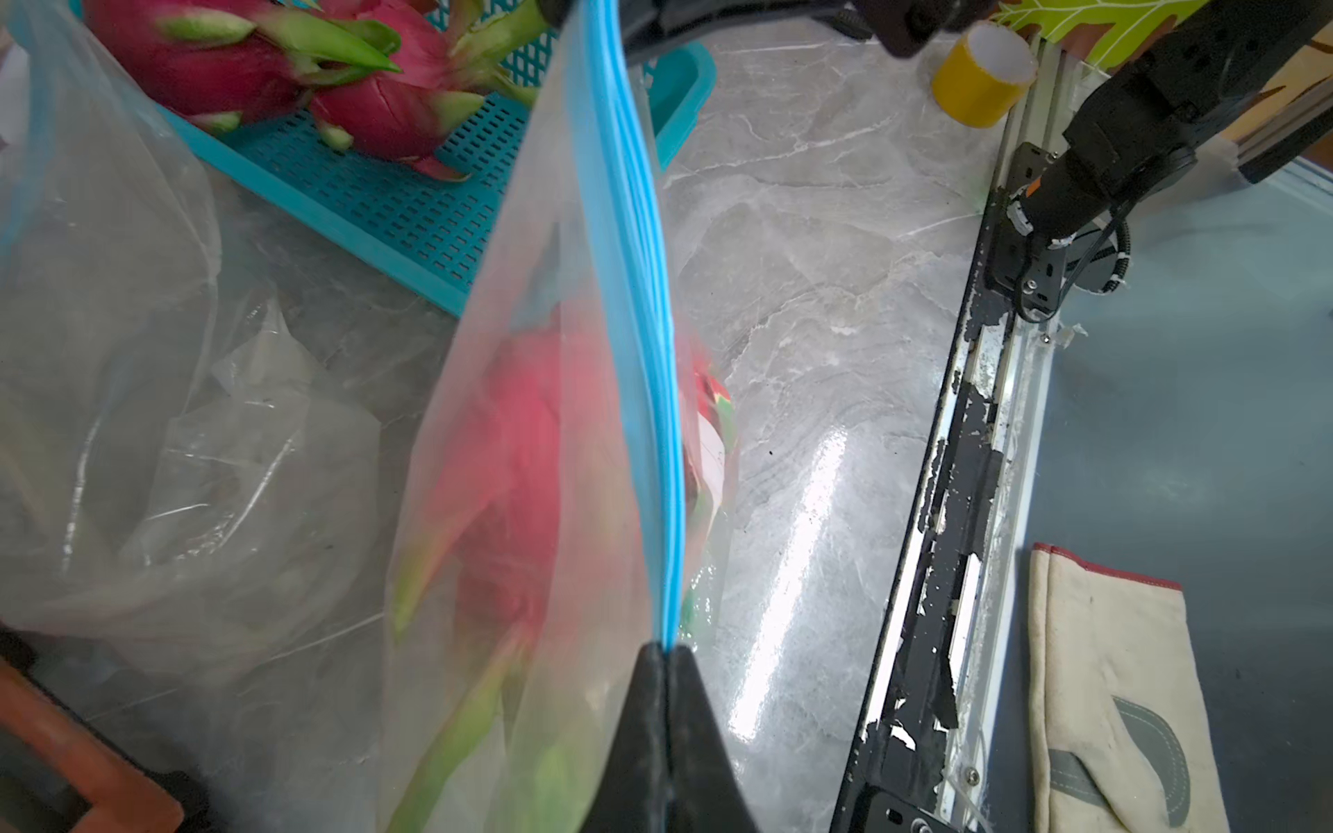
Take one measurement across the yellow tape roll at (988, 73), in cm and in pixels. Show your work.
True size ~ 8.7 cm
Edges: (952, 49), (1016, 101)
Size in the image = sqrt((1016 - 952)**2 + (101 - 49)**2) = 82 px
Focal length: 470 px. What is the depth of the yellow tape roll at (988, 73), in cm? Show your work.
Depth = focal length * true size / size in the image = 470 * 8.7 / 82 = 49.9 cm
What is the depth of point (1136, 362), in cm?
45.5
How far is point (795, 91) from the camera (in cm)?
50.0
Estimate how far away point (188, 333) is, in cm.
20.3
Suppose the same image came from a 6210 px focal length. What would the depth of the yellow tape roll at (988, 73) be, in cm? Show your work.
Depth = focal length * true size / size in the image = 6210 * 8.7 / 82 = 658.9 cm
